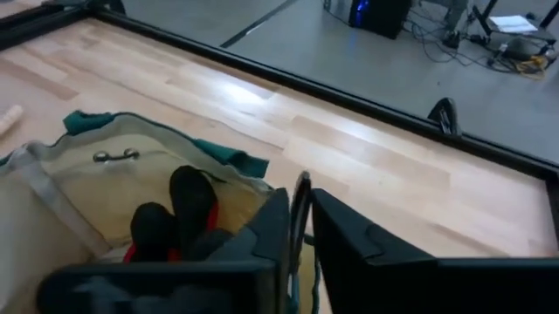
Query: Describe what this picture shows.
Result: A dark gripper reaches over an open cream bag with green trim, holding black and red items, on a light wooden tabletop, with cables and electronic equipment on the grey floor beyond.
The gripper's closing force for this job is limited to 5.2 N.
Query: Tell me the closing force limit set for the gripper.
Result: The gripper's closing force is limited to 5.2 N.
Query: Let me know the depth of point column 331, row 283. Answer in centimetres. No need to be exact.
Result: 8 cm
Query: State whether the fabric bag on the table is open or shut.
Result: Open
